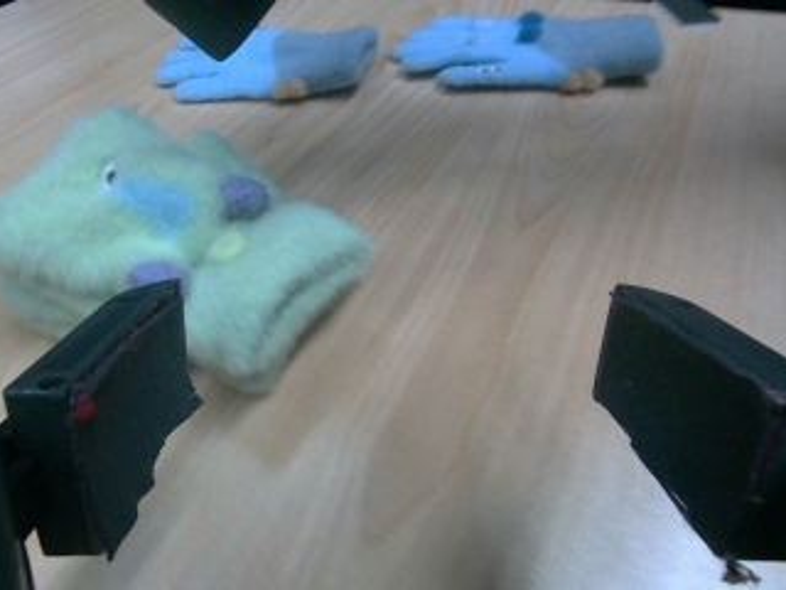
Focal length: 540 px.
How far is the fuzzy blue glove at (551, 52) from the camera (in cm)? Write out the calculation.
Physical size: about 13.8 cm
Opposite edges: (394, 49), (661, 55)
Apparent size = sqrt((661 - 394)^2 + (55 - 49)^2) = 267 px
Depth = focal length * physical size / apparent size = 540 * 13.8 / 267 = 27.9 cm
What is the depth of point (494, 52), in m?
0.283
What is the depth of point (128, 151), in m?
0.171
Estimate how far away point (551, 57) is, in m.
0.273
